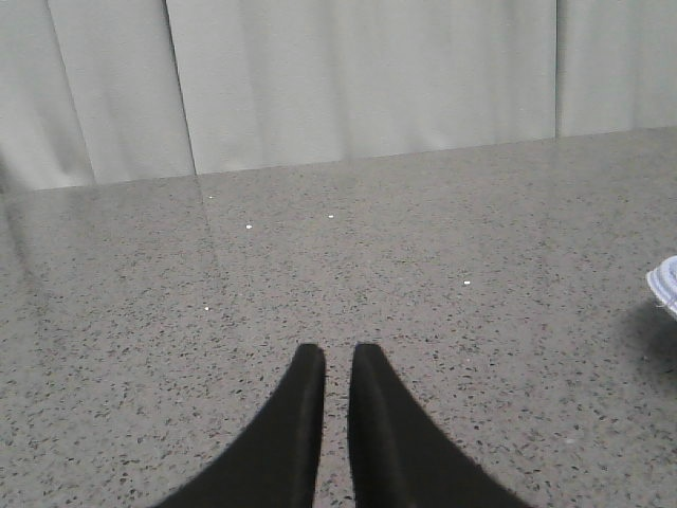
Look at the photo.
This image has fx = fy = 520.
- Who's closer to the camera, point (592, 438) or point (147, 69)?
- The closer one is point (592, 438).
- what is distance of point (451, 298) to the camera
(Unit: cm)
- Roughly 31.4 cm from the viewpoint.
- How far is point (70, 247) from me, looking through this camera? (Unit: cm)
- Estimated at 46.0 cm.
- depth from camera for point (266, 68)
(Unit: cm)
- It's about 59.4 cm away.
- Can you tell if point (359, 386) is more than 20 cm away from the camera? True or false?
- False.
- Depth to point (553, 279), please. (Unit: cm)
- 32.2 cm.
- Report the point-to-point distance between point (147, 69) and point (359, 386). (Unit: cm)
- About 58.1 cm, straight-line.
